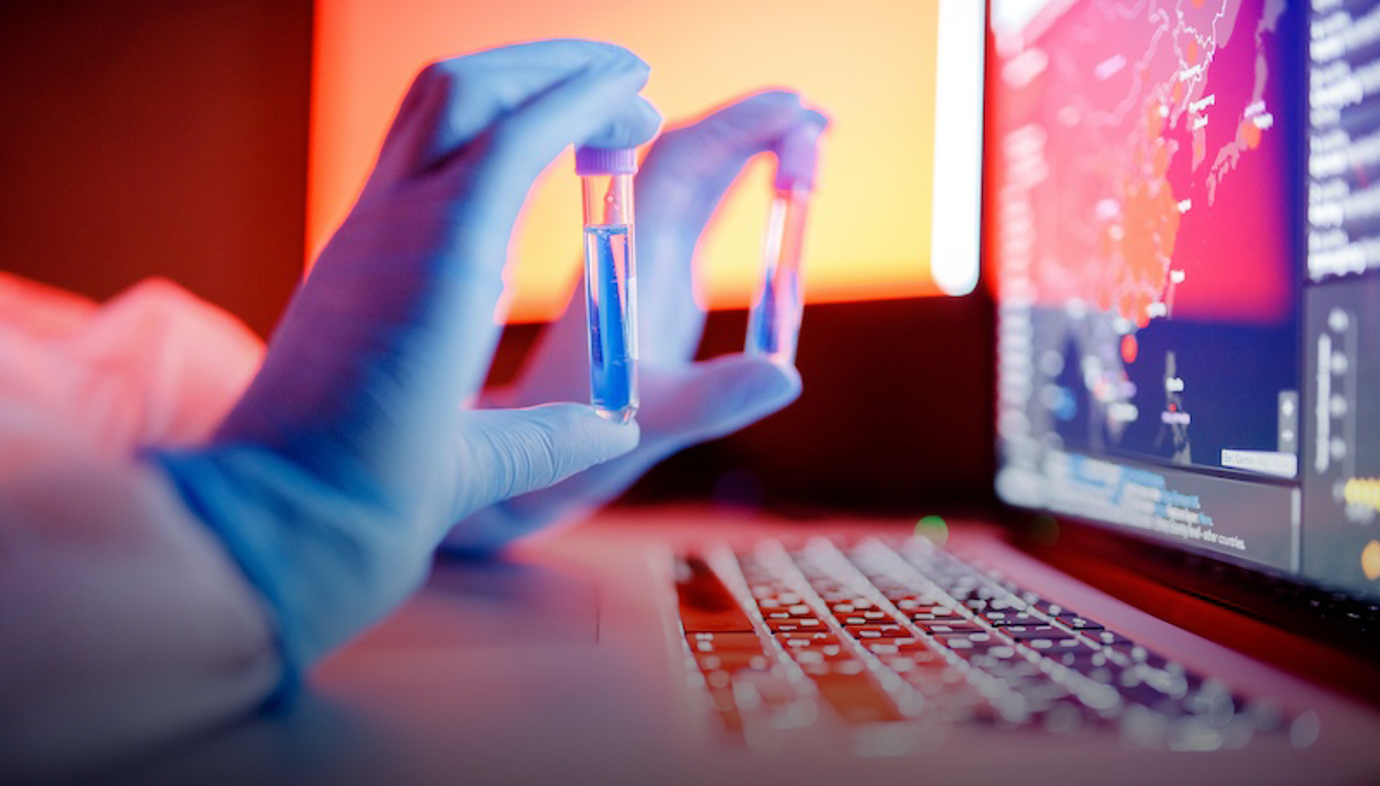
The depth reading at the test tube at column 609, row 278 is 36.7 cm.
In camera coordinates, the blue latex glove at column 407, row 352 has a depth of 31.0 cm.
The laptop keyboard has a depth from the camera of 30.4 cm.
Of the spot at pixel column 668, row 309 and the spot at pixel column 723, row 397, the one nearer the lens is the spot at pixel column 723, row 397.
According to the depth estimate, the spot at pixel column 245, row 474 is 28.3 cm from the camera.
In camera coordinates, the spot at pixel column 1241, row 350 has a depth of 34.6 cm.
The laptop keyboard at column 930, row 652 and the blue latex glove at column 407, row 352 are 15.4 cm apart.
